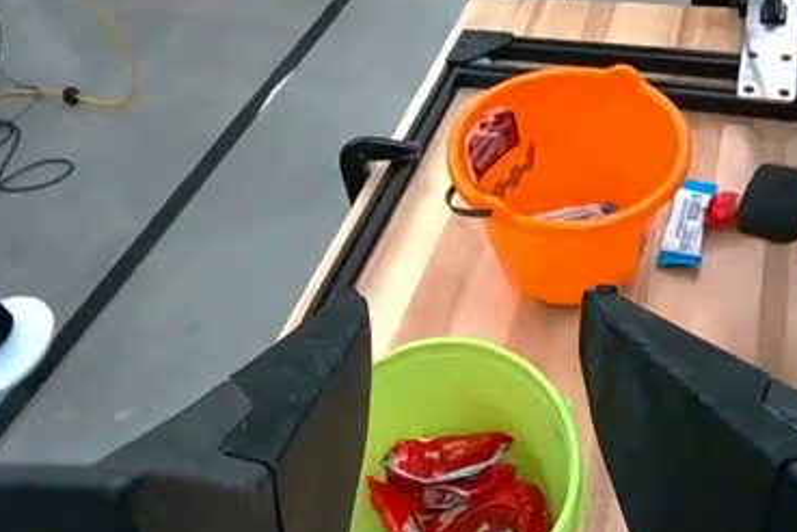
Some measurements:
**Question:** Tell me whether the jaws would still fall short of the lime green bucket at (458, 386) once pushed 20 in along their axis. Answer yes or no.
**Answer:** No

